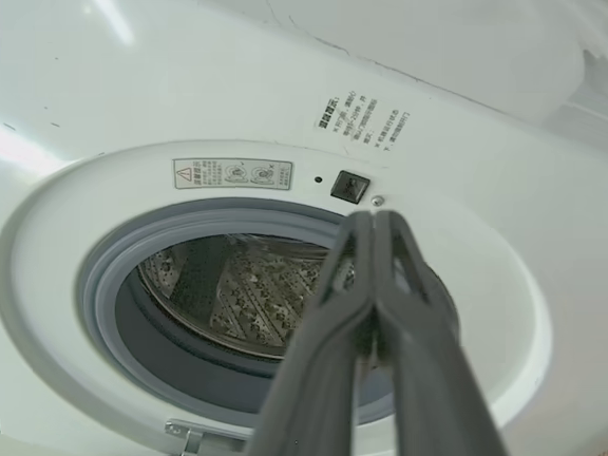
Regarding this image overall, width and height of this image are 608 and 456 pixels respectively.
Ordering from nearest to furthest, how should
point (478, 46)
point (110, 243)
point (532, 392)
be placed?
point (478, 46)
point (110, 243)
point (532, 392)

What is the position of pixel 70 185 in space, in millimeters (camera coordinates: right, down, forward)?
(-164, -31, 388)

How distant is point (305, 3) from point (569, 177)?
19.6 cm

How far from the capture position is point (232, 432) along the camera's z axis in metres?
0.632

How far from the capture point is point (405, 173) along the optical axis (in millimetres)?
324

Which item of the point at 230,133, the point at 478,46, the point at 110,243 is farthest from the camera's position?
the point at 110,243

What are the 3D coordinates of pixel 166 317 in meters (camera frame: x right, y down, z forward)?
(-0.156, 0.100, 0.627)

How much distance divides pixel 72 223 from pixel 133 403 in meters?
0.278

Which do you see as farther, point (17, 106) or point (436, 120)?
point (17, 106)

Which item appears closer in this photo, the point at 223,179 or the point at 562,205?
the point at 562,205

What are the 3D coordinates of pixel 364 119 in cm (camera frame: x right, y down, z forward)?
(3.6, -6.4, 30.3)

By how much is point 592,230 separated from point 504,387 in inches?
9.19

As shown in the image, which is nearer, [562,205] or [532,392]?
[562,205]

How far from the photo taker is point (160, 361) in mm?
586

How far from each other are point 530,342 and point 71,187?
1.304 ft

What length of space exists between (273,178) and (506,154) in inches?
6.17

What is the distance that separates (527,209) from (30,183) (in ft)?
1.100

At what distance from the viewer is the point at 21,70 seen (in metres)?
0.312

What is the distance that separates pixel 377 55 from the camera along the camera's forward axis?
0.945ft

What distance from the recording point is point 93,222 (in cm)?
41.6

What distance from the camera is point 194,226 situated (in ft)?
1.327

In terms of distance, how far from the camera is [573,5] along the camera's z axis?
1.991 feet

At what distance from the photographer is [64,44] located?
29.6 cm
